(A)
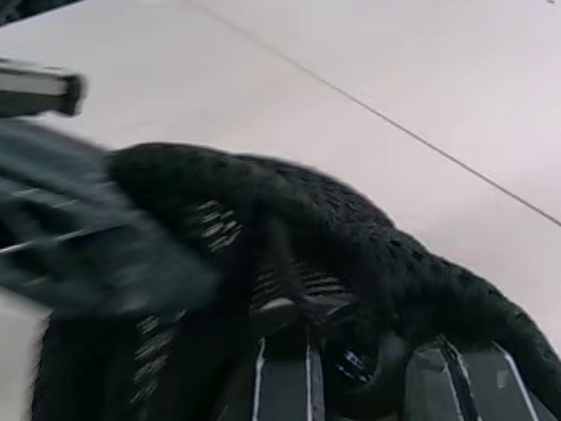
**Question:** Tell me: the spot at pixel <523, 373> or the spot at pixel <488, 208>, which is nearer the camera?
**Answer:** The spot at pixel <523, 373>.

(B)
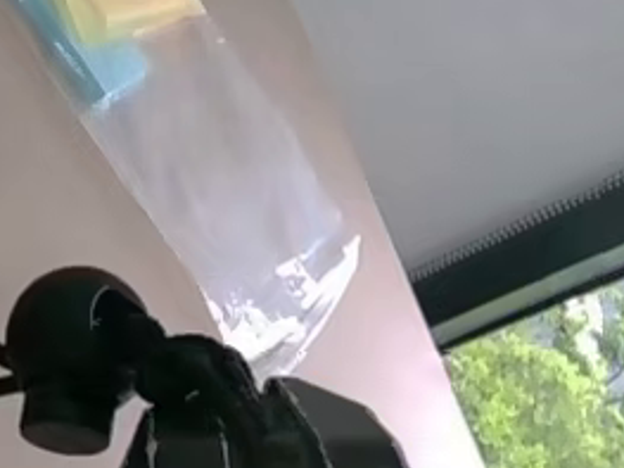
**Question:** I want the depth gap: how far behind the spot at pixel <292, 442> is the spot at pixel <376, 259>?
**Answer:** About 544mm.

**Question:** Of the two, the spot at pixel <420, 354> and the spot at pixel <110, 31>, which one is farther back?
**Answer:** The spot at pixel <420, 354>.

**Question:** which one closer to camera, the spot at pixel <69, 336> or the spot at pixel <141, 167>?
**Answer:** The spot at pixel <69, 336>.

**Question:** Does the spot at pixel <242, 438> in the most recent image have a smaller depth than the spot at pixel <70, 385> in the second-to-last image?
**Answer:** Yes.

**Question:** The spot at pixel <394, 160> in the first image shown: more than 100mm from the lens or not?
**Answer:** Yes.

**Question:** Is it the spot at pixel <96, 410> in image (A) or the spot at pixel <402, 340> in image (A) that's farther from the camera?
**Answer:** The spot at pixel <96, 410> in image (A).

